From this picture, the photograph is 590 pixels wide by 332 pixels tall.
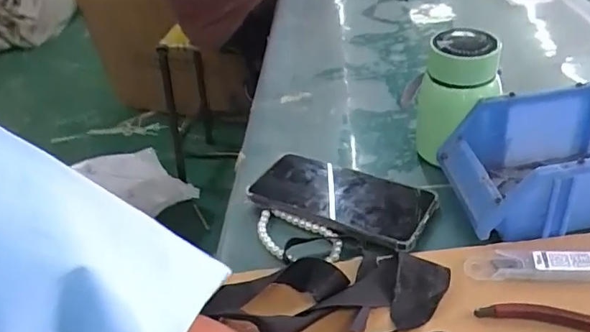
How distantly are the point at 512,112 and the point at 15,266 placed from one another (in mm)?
415

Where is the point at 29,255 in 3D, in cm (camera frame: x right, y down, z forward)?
(-8.6, 3.0, 17.3)

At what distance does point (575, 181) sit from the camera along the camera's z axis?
0.356 meters

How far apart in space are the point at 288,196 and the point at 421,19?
1.809 feet

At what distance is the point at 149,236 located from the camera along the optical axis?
225 mm

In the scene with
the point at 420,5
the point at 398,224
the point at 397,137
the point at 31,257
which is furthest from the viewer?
the point at 420,5

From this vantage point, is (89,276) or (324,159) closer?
(89,276)

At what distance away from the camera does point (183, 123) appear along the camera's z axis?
256.3 cm

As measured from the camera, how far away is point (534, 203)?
369mm

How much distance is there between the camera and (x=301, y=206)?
446 millimetres

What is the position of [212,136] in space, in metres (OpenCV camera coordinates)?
(-0.383, -0.138, 2.467)

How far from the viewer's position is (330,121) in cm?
62.6

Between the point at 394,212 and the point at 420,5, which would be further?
the point at 420,5

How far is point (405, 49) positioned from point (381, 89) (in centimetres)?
16.1

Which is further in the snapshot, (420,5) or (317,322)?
(420,5)

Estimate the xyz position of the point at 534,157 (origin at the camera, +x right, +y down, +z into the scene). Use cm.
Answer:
(24.1, -0.9, 48.9)

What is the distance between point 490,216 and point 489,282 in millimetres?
54

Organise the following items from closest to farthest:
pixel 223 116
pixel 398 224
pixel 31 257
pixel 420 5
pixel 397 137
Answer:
pixel 31 257, pixel 398 224, pixel 397 137, pixel 420 5, pixel 223 116

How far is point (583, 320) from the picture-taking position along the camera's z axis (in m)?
0.303

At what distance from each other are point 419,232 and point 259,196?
15.0cm

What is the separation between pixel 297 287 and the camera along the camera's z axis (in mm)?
369

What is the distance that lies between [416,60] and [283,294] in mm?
482

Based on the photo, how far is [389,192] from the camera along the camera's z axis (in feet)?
1.500
